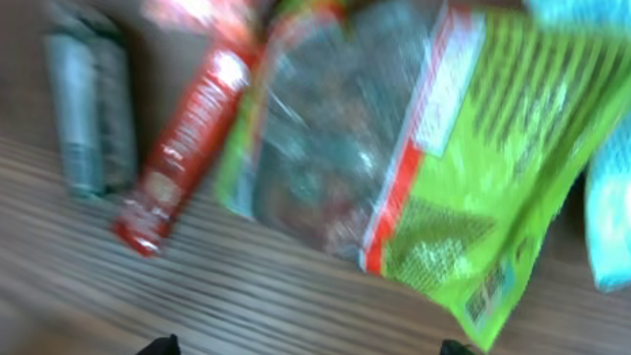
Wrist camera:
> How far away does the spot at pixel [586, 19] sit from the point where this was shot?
151 millimeters
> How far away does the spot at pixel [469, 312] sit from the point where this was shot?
182 millimeters
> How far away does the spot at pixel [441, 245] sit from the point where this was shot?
174 millimeters
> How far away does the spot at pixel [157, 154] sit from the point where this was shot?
255 millimeters
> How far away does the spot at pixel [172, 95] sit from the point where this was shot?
255 millimeters
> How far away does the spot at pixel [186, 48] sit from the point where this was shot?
245 millimeters
